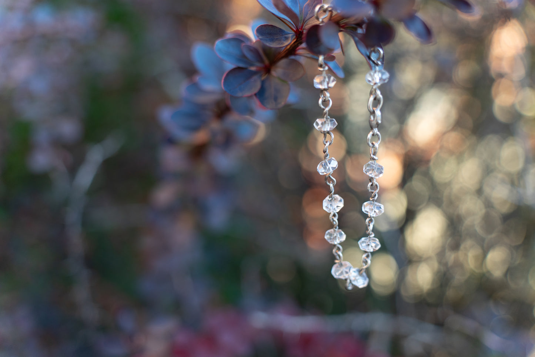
> What's the distance from my viewpoint to the bluish-purple leaf at column 184, row 120? [centimeters]
13.3 centimeters
> Determine the physical width of the bluish-purple leaf at column 184, row 120. [centimeters]
1.1 centimeters
